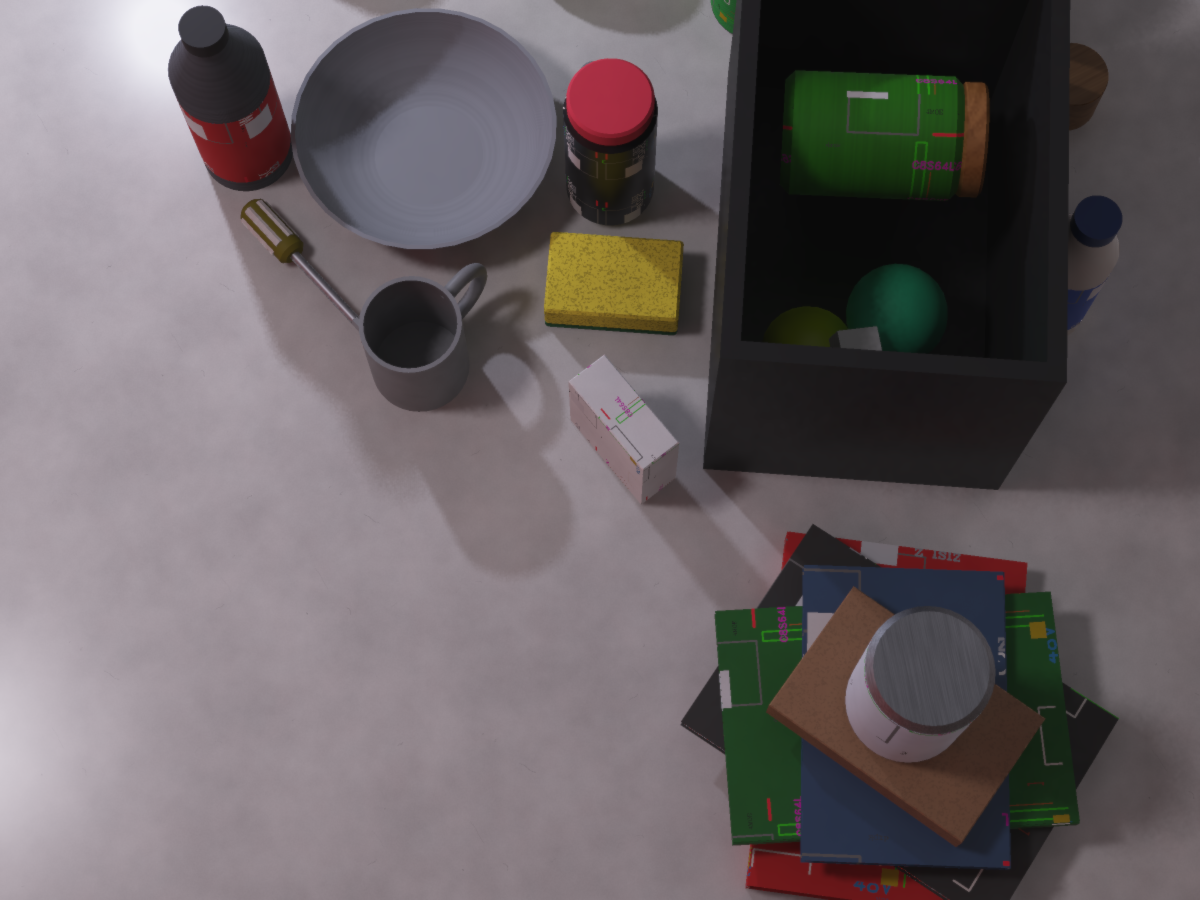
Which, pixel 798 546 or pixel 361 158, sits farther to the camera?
pixel 361 158

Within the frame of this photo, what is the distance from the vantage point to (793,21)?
4.584 feet

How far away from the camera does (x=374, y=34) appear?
1.46 m

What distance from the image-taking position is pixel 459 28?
1464mm

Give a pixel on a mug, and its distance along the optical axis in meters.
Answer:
[420,337], 1.432 meters

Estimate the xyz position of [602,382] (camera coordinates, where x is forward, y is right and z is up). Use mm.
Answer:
(1341, 2, 44)

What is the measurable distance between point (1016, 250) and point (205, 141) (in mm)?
545

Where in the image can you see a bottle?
[229,101]

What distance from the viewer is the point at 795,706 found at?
1278 millimetres

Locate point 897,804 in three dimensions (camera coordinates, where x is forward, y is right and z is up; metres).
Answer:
(1.281, 0.184, -0.219)

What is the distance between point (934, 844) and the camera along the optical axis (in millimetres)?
1278

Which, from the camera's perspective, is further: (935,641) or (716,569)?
(716,569)

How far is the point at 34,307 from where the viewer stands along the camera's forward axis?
1.44 metres

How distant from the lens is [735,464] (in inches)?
54.80

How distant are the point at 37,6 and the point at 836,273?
2.014 feet

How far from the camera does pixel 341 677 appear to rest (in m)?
1.36

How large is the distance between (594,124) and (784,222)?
0.19 meters

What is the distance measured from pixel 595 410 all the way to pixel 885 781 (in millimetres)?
297

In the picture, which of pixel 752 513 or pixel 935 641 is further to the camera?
pixel 752 513
